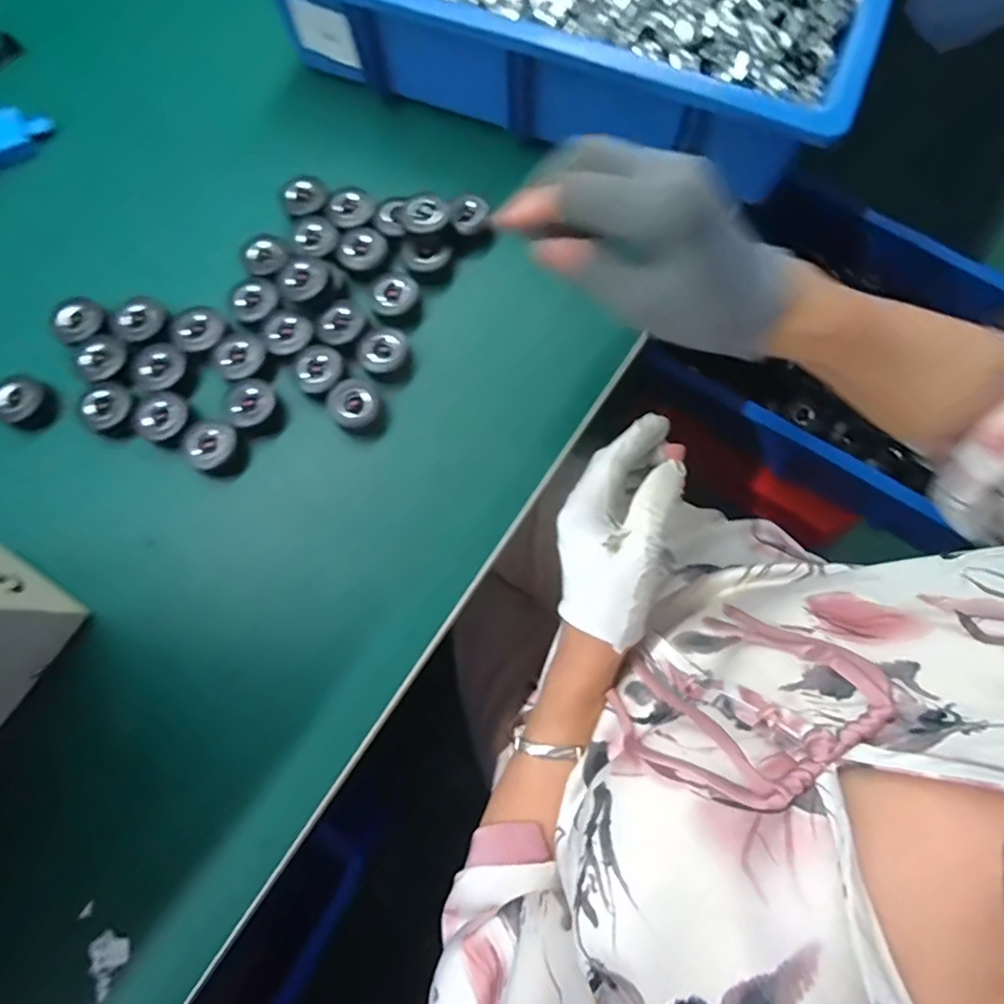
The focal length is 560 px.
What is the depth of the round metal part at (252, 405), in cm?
40.4
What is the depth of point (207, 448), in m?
0.384
